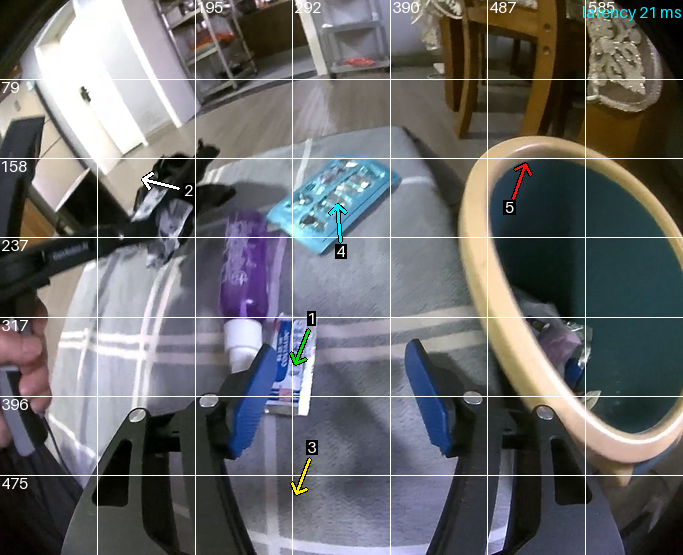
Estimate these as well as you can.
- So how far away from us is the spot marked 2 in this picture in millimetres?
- 1047 millimeters.
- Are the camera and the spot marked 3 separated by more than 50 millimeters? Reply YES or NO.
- YES.
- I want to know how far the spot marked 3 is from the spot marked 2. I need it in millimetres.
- 1567 millimeters.
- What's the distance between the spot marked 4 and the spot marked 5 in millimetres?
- 162 millimeters.
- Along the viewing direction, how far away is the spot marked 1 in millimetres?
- 131 millimeters.
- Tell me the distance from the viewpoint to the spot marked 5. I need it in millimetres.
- 162 millimeters.
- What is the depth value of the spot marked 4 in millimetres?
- 187 millimeters.
